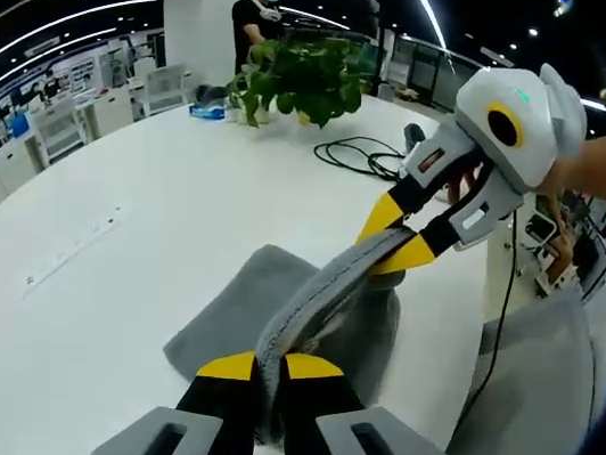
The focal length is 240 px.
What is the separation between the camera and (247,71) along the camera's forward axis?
0.56 metres

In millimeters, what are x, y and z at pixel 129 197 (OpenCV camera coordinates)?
(-335, -64, 381)

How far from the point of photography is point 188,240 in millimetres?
323

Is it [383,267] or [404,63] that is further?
[404,63]

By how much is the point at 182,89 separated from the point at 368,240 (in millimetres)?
2735

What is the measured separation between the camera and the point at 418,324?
268 mm

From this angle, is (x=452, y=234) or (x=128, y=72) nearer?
(x=452, y=234)

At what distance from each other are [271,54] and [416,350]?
2.282 ft

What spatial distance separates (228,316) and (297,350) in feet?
0.51

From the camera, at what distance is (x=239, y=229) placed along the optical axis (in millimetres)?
352

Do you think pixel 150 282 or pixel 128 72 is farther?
pixel 128 72

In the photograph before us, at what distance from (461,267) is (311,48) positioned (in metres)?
0.58

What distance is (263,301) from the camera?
10.34 inches

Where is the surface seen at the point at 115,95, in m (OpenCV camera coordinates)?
(-1.765, -1.351, 1.561)

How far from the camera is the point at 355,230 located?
0.39 m

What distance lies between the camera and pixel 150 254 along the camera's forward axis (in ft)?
0.96

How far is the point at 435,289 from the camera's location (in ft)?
1.03

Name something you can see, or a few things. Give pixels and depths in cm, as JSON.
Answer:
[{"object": "potted plant", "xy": [304, 80], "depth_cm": 50.7}, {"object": "grey towel", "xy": [316, 297], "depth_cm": 12.5}, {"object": "white tabletop", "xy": [128, 251], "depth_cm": 28.9}]
